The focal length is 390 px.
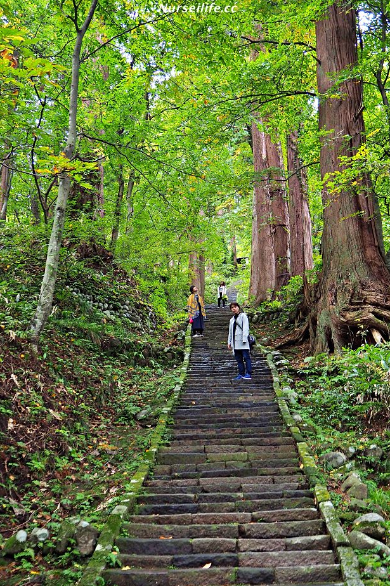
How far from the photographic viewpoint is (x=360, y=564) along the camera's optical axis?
375 cm

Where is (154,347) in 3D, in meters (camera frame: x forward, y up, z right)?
(12.26, -1.68, -1.26)

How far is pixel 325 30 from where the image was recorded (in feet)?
30.8

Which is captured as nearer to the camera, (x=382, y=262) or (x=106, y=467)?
(x=106, y=467)

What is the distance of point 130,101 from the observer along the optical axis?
995cm

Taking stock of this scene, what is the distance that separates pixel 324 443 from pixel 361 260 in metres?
4.08

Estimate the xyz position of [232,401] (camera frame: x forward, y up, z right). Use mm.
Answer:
(8573, -2345, 814)

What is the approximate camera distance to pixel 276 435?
22.6ft

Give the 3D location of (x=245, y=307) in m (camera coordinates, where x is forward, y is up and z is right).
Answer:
(18.49, -0.67, 2.39)

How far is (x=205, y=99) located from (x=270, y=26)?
2190 millimetres

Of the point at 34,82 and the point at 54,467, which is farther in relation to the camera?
the point at 34,82

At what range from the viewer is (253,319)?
15975mm

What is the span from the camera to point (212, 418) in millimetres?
7781

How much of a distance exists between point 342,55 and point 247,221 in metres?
15.9

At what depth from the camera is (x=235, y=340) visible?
9.29 meters

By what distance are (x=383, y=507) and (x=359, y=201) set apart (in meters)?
6.22

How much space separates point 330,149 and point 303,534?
26.1 feet

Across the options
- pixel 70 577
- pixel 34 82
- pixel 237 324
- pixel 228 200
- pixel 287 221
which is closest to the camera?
pixel 70 577

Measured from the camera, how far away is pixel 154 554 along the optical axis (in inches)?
167

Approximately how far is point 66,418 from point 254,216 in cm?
1570

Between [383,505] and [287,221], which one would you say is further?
[287,221]

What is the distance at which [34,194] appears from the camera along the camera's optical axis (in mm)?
11982

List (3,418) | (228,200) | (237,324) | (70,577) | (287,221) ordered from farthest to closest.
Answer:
(287,221) → (228,200) → (237,324) → (3,418) → (70,577)
